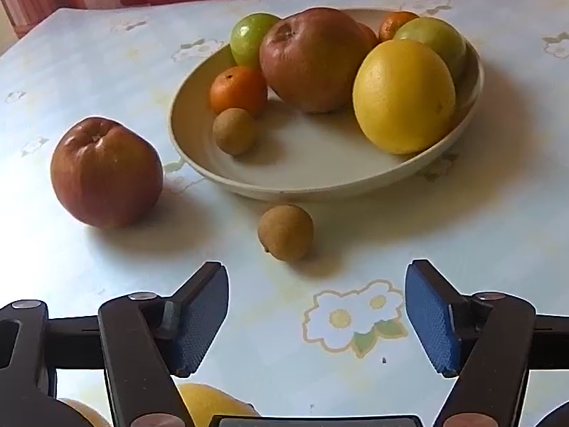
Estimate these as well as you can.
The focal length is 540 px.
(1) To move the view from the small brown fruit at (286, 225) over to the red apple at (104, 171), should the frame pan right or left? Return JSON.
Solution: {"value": "left"}
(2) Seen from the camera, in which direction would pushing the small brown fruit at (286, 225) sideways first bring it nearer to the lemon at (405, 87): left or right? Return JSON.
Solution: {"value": "right"}
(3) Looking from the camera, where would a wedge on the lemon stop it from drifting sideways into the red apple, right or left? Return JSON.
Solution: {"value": "left"}
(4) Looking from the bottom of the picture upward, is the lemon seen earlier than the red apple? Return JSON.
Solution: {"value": "no"}
